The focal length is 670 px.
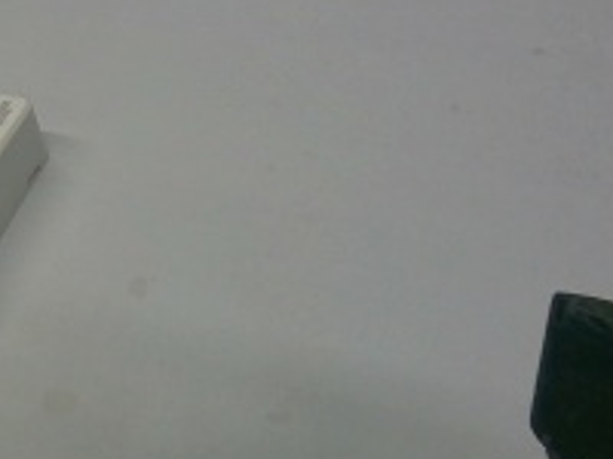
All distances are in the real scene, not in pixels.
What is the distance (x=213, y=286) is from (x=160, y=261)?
19mm

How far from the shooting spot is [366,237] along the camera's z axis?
0.218 metres

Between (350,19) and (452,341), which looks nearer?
(452,341)

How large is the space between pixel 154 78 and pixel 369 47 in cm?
8.8

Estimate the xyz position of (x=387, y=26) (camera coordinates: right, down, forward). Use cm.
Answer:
(3.2, -8.5, 29.6)

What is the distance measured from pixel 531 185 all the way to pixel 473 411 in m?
0.090

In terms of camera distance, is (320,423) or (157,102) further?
(157,102)

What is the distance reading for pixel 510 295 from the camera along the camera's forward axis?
208 millimetres

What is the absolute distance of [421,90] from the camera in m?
0.269

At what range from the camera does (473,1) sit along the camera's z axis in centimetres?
31.2

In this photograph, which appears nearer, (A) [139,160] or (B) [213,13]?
(A) [139,160]

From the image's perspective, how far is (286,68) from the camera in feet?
0.894

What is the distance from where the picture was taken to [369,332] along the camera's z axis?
0.637ft

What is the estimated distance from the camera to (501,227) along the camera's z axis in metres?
0.225

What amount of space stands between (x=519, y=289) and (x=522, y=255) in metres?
0.013

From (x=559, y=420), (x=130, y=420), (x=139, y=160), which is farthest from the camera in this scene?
(x=139, y=160)

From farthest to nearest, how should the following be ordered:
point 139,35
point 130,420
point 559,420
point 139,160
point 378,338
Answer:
point 139,35, point 139,160, point 378,338, point 130,420, point 559,420

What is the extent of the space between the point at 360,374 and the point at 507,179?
9.4 centimetres

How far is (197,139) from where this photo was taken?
24.1cm

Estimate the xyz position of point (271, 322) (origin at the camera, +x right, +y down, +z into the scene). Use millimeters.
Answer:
(-11, 27, 193)

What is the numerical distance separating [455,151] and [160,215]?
10.5 centimetres

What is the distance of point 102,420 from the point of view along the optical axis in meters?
0.166

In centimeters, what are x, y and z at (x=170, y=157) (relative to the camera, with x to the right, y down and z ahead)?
(-4.9, -2.6, 23.4)
